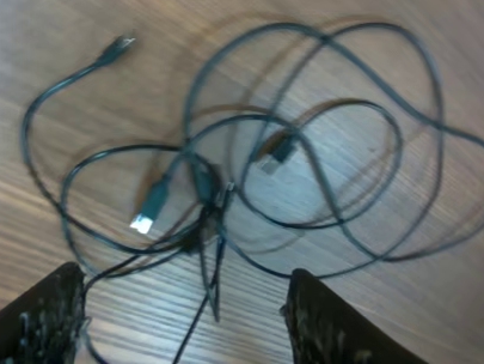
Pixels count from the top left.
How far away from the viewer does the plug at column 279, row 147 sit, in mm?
Along the camera's viewing axis, the plug at column 279, row 147 is 290 millimetres out.
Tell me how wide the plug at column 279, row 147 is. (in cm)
The width across the plug at column 279, row 147 works out to 2.2 centimetres.
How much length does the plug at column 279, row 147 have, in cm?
The actual length of the plug at column 279, row 147 is close to 3.4 centimetres.
